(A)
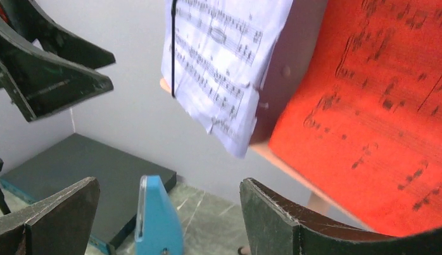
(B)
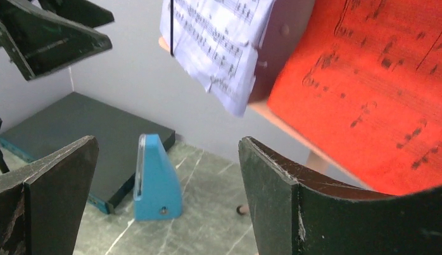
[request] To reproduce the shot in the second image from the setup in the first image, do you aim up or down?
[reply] Down.
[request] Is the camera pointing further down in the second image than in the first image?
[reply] Yes.
